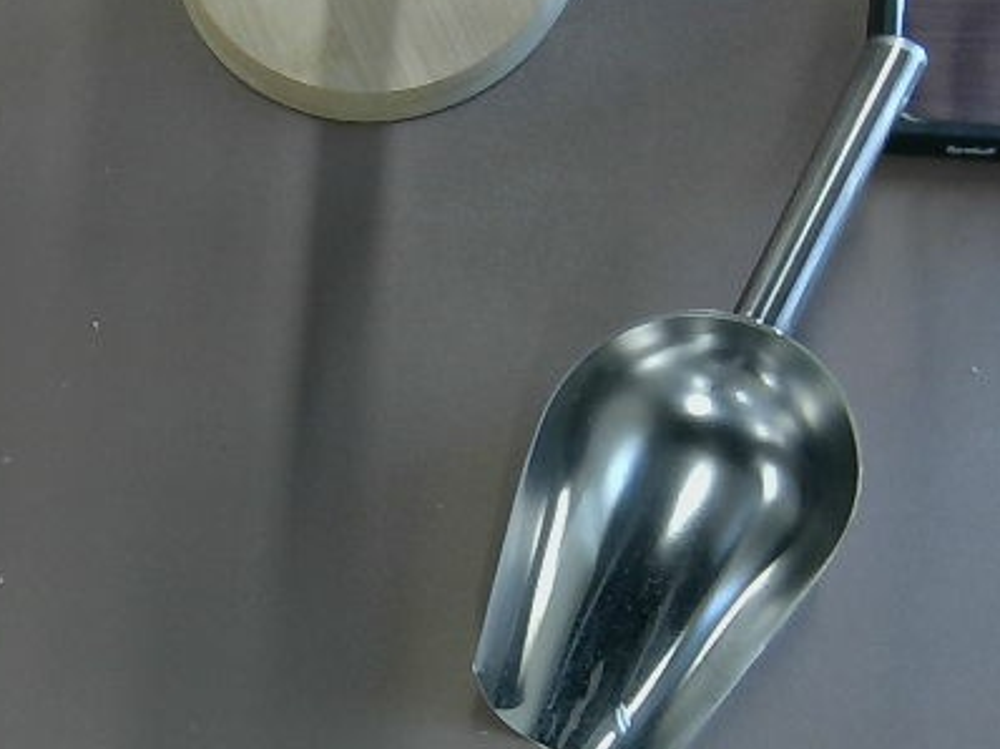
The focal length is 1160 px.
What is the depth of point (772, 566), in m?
0.359
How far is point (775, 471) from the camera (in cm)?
36.2
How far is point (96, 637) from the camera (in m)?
0.404
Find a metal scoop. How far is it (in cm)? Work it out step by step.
Pixel: (687, 491)
Opposite edges: (635, 327), (856, 493)
Apparent span = sqrt((856 - 635)^2 + (493 - 327)^2) = 276 px
Real span ≈ 8.3 cm
Depth = focal length * real span / apparent span = 1160 * 8.3 / 276 = 34.9 cm
